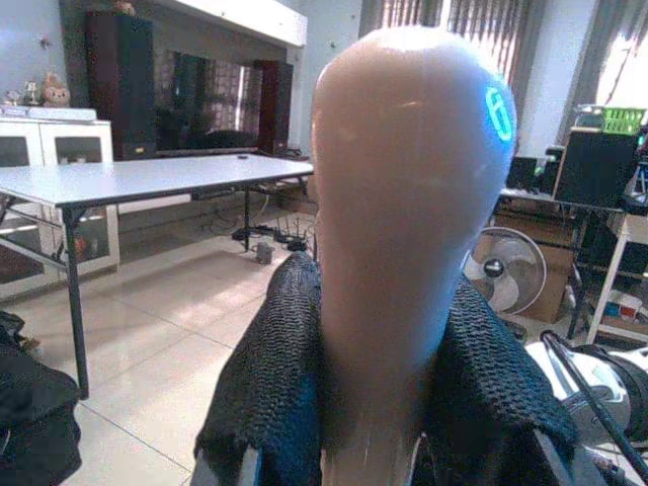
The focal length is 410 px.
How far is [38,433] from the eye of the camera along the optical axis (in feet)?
3.03

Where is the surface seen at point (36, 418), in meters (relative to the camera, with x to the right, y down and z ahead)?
(-0.654, 0.401, 0.914)

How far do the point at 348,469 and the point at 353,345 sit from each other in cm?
3.2

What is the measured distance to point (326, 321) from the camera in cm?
6.7

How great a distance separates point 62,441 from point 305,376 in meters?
1.21

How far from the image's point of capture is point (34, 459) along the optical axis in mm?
923

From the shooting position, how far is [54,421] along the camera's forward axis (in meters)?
0.95

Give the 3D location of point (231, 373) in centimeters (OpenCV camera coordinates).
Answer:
(-1.5, 2.0, 6.3)

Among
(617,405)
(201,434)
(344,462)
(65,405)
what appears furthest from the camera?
(65,405)

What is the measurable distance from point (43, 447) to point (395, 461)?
3.836 ft

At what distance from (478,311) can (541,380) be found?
0.01 meters

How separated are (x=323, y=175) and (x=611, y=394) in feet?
1.01

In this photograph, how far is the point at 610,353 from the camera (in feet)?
1.01

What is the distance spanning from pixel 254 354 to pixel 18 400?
114.7 centimetres

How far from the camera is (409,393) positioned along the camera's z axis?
6.8cm

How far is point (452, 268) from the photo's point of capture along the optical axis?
60 millimetres

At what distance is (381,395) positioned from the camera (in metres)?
0.07

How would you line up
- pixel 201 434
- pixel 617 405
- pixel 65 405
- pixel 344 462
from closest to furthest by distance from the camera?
pixel 201 434 → pixel 344 462 → pixel 617 405 → pixel 65 405

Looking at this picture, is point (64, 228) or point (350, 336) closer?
point (350, 336)

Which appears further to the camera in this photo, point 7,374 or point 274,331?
point 7,374

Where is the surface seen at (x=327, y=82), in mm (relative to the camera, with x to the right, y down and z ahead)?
(0, -26, 66)

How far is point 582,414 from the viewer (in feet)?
0.84

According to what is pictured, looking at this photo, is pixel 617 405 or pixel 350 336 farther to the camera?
pixel 617 405
